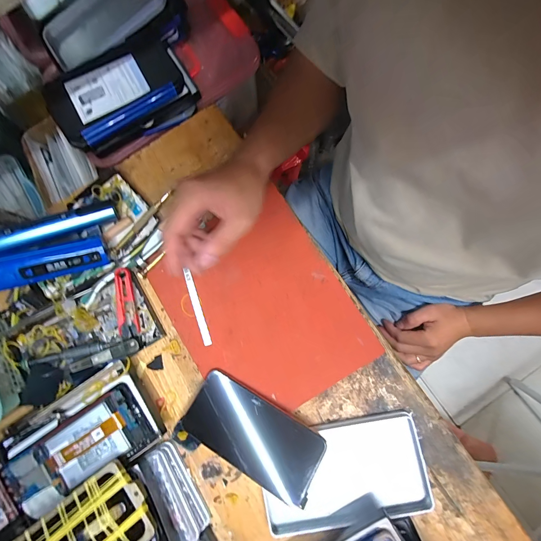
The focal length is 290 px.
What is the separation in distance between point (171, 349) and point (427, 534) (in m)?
0.354

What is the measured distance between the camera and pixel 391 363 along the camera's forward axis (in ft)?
1.137

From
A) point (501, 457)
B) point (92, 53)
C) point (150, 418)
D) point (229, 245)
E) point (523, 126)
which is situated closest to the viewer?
point (523, 126)

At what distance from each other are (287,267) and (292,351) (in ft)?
0.339

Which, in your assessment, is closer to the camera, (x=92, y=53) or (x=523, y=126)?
(x=523, y=126)

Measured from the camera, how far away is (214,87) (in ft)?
1.436

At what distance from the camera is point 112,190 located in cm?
39.2

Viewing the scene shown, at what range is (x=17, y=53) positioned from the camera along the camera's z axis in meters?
0.472

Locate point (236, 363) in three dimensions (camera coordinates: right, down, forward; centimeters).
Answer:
(-4.1, 11.2, 35.2)

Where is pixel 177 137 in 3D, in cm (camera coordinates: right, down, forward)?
(-12.9, -18.4, 40.4)

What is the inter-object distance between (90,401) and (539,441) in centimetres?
124.2

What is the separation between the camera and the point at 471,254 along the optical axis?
326 mm

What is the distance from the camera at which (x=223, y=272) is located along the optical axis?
1.183ft

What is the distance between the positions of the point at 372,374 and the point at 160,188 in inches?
14.22

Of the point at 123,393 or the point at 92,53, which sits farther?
the point at 92,53

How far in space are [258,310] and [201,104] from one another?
323 mm

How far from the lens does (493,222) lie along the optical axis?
277mm

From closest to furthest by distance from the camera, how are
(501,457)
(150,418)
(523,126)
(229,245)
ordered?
(523,126) < (229,245) < (150,418) < (501,457)

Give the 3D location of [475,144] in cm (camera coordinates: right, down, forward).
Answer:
(16.7, -10.2, 23.6)

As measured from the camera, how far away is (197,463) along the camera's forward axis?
34.4cm

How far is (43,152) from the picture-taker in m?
0.507

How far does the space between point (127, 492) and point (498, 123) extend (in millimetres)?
453

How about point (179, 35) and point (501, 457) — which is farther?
point (501, 457)
